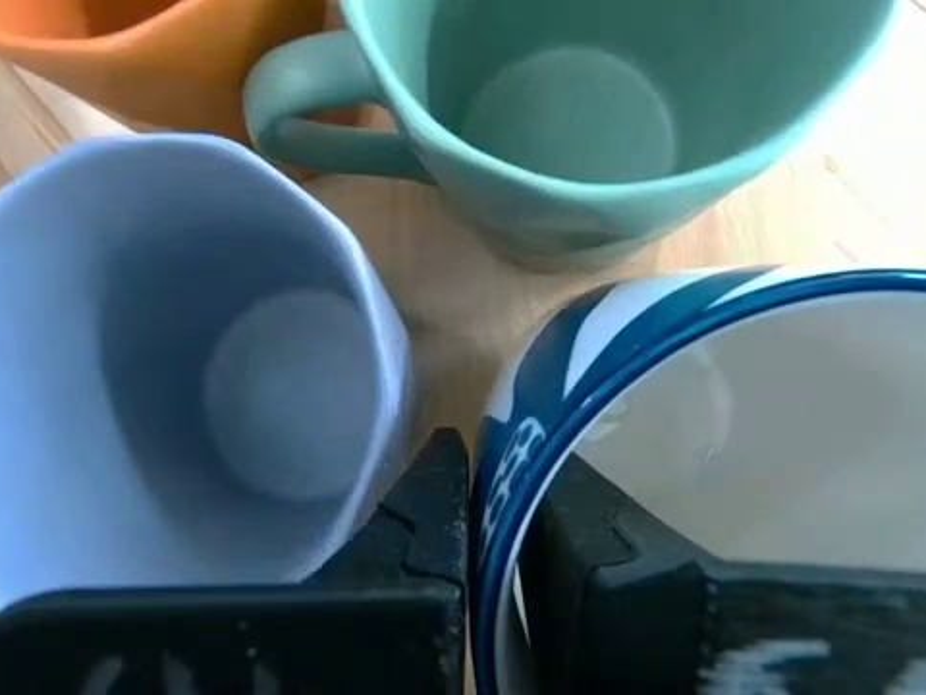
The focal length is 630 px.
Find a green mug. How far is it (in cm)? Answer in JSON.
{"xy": [593, 112], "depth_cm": 19.1}
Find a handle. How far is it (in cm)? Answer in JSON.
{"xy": [309, 78], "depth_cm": 12.1}
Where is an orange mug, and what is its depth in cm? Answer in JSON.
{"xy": [151, 56], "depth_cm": 11.5}
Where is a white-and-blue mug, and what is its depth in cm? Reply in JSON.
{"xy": [764, 392], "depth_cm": 11.2}
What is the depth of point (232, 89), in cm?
13.2
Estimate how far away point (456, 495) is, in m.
0.079
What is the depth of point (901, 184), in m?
0.221
